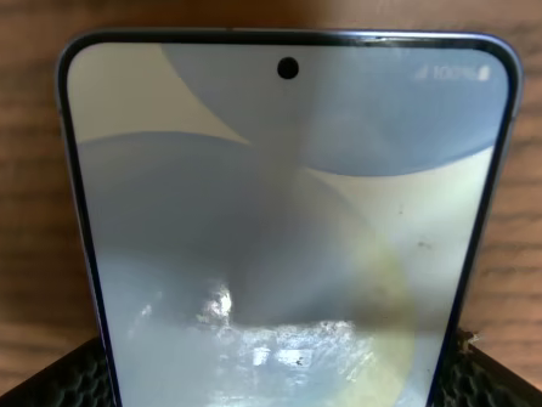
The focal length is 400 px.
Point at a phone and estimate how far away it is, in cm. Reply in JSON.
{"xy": [284, 152], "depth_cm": 6.7}
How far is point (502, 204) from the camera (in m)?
0.082
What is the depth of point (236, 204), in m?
0.072
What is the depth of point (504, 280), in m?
0.089
